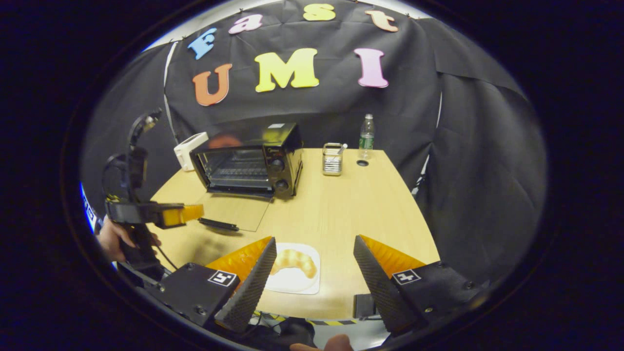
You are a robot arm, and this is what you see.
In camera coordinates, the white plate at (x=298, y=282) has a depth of 25.2 cm.
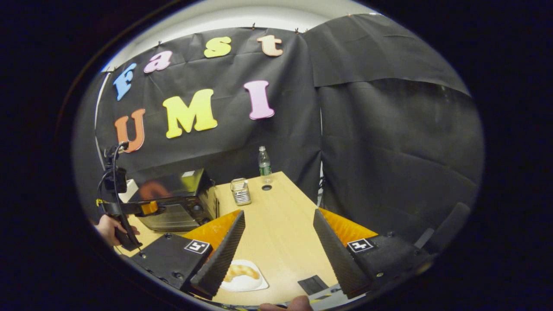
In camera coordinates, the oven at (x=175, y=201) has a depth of 33.0 cm.
